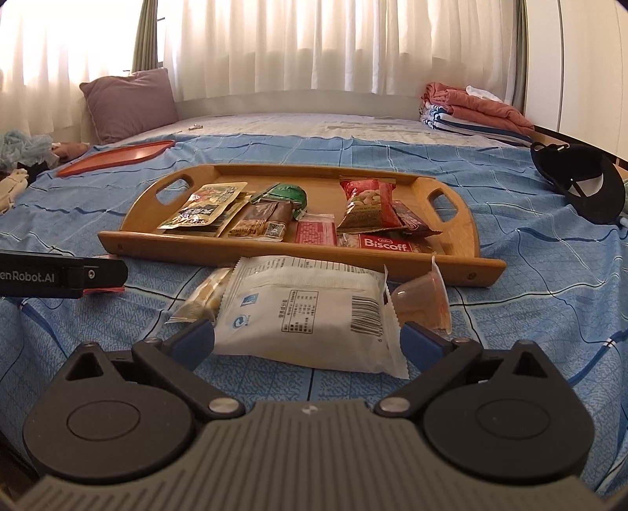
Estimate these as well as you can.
Q1. the depth at the wooden tray at <298, 249> in m? Just the number.
A1. 0.215

Q2. Which is further into the scene, the surface at <533, 323> or the surface at <320, 332>?
A2. surface at <533, 323>

Q3. How far apart are the wooden tray at <298, 249> and the white packet at <309, 314> in real space, point to point in m? Just the number.
A3. 0.071

Q4. For the log: distance between the surface at <434, 52> and the surface at <464, 26> in m? Just the number.
A4. 0.282

Q5. Does the white packet at <309, 314> or the surface at <434, 52> sit farther from the camera?
A5. surface at <434, 52>

Q6. distance from camera to the surface at <464, 26> in m? Just the number.
A6. 1.159

Q7. Need to know if the surface at <188, 311> is further from the camera than the surface at <384, 245>. True or false?
A7. False.

